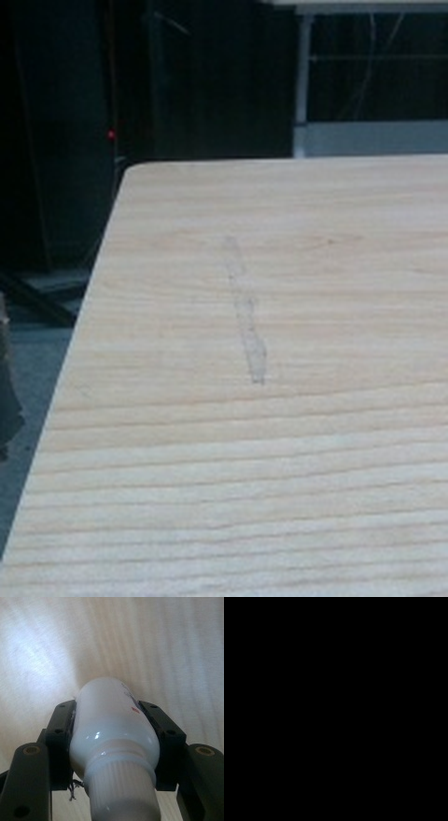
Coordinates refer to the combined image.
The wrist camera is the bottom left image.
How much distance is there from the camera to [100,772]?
62 millimetres

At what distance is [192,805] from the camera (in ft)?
0.231

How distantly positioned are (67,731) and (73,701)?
1.84 inches

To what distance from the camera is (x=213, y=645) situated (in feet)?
0.403

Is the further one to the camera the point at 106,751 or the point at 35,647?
the point at 35,647

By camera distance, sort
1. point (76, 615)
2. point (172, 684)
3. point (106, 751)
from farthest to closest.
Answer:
point (172, 684) → point (76, 615) → point (106, 751)

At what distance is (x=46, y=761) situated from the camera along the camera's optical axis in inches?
2.53

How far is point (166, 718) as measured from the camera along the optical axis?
89mm

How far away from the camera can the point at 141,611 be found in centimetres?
11.2

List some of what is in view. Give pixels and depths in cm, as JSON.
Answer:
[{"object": "small white plastic bottle", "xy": [112, 732], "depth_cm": 7.0}]

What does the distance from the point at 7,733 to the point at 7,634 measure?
6.6 cm

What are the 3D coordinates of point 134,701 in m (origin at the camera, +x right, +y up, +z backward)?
(0.010, 0.003, -0.092)

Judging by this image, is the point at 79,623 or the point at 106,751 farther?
the point at 79,623

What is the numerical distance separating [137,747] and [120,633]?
0.237 feet

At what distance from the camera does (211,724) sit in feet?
0.469

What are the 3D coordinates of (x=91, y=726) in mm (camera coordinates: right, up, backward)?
(-7, -6, -72)

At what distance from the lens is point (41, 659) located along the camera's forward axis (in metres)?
0.117

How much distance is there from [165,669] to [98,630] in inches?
1.81
